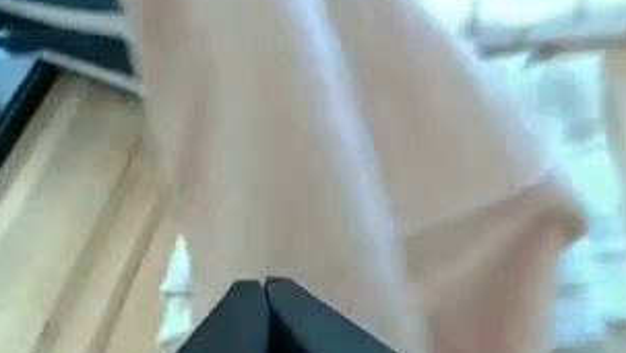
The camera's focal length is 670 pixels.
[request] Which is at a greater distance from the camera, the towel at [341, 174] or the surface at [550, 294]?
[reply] surface at [550, 294]
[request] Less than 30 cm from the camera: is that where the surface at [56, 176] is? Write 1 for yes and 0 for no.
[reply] 0
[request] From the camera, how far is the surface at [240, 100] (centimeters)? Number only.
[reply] 16.1
